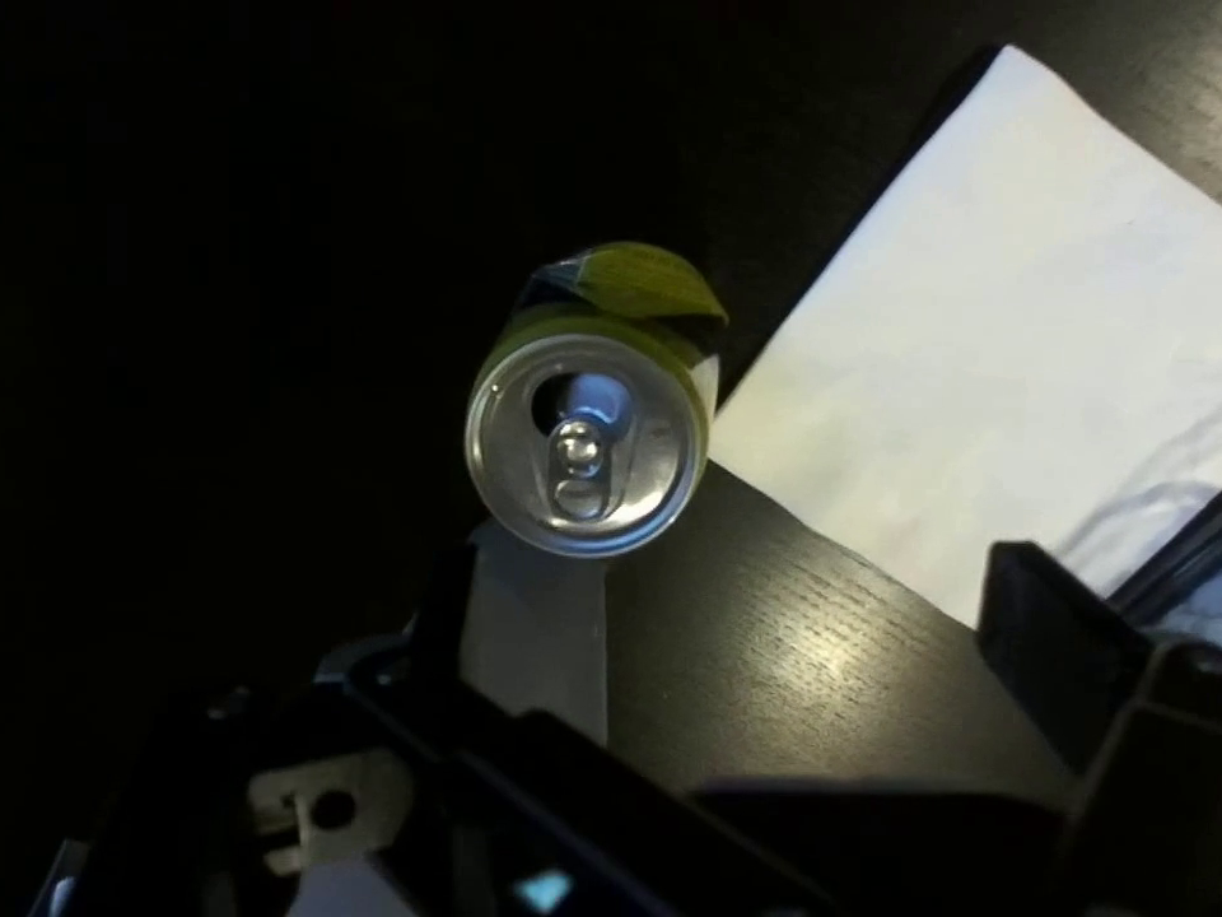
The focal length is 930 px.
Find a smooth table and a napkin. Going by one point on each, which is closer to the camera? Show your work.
Smooth table: at (822, 664), depth ≈ 38.8 cm
Napkin: at (1013, 338), depth ≈ 32.6 cm
Depths: 32.6 < 38.8
Answer: napkin
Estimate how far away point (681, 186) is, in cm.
32.3
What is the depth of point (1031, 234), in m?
0.312
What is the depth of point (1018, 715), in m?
0.386
